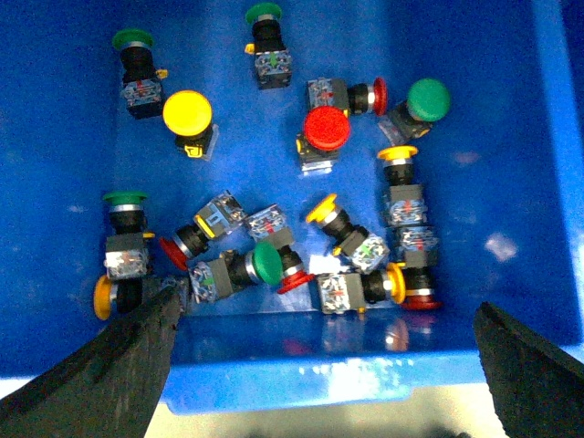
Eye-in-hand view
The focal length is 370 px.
Would a ruler show the red button at (328, 128) as wider than 0.02 meters? Yes or no?
=> yes
Please report the distance between the lens and the yellow button at (187, 111). Use m. Roughly is fine. Just the number.
=> 0.29
How far is the red button at (328, 128) from where the picture was taken? Use m. Roughly is fine. Just the number.
=> 0.30
